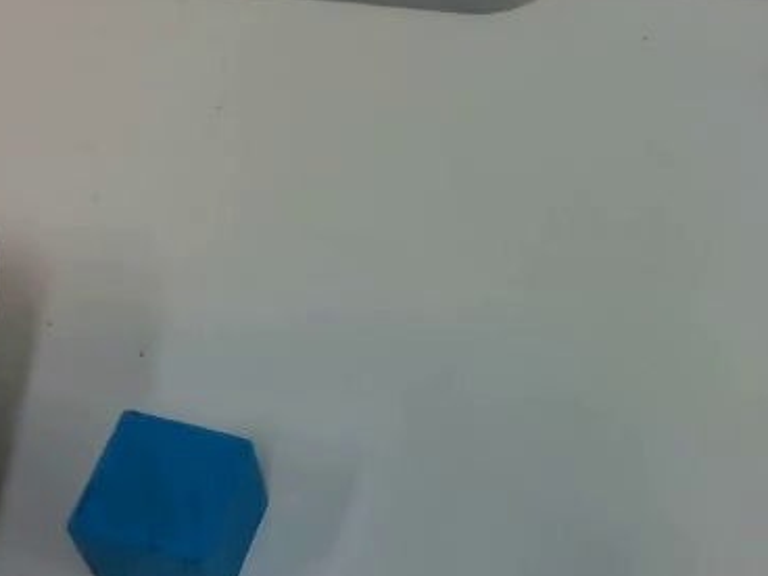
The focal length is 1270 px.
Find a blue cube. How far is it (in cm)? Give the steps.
Position in the image: (168, 508)
Opposite edges: (87, 482), (254, 537)
Size in the image = sqrt((254 - 87)^2 + (537 - 482)^2) = 176 px
True size: about 6.4 cm
Distance from the camera = focal length * true size / size in the image = 1270 * 6.4 / 176 = 46.2 cm
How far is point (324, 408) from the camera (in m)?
0.51
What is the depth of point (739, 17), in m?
0.63
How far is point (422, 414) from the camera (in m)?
0.51
